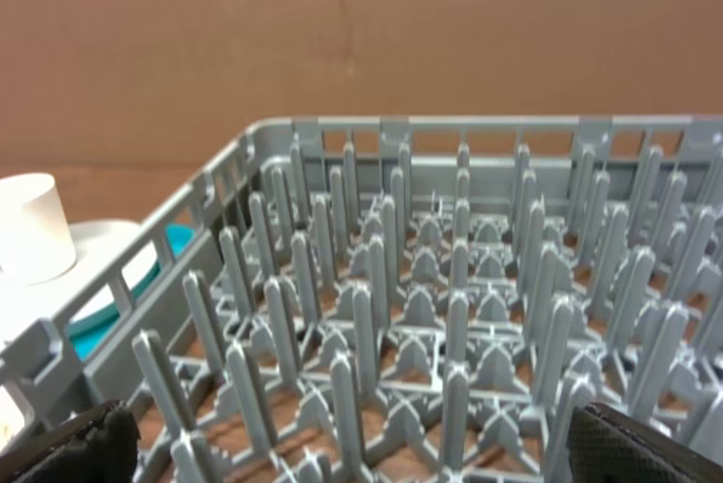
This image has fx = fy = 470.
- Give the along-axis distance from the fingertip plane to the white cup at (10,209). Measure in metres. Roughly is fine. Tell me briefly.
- 0.30 m ahead.
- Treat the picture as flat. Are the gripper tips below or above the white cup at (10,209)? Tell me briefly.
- The gripper tips appear below the white cup at (10,209) in the picture.
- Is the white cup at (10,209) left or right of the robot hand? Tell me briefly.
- Pretty sure it's left.
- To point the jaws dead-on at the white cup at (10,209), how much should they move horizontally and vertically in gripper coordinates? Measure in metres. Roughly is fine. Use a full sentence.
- It's 0.29 m to the left and 0.06 m down in the gripper's frame.
